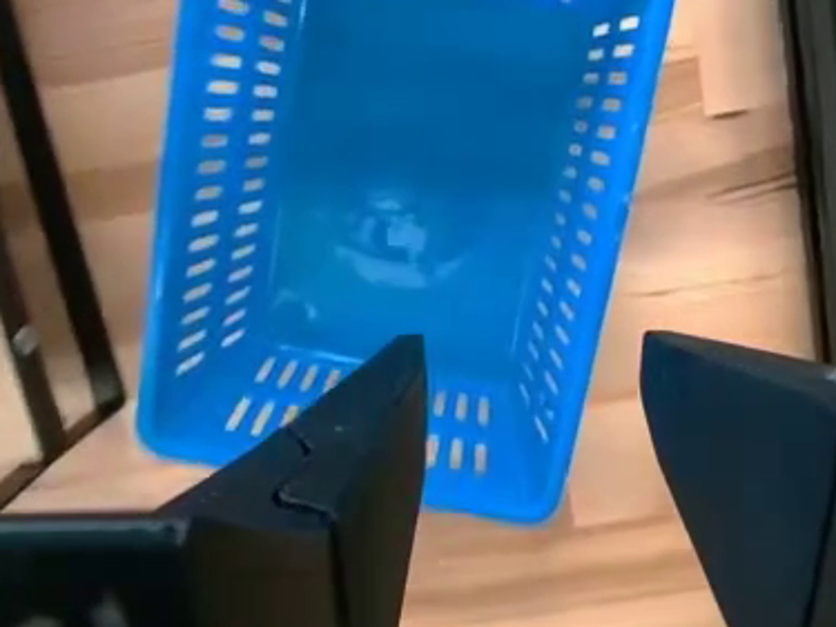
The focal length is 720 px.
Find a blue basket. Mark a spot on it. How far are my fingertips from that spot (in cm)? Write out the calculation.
Where the fingertips would meet: pixel (541, 362), depth ≈ 10.9 cm
Blue basket: pixel (422, 27), depth ≈ 23.6 cm
Forward = object depth - fingertip depth = 23.6 - 10.9 = 12.7 cm
Right of the fingertips ≈ -2.6 cm
Down from the fingertips ≈ -8.8 cm
Straight-line distance = √(forward² + right² + down²) = √(12.7² + (-2.6)² + (-8.8)²) = 15.7 cm
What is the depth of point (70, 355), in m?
0.253
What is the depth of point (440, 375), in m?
0.253
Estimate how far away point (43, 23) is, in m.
0.235
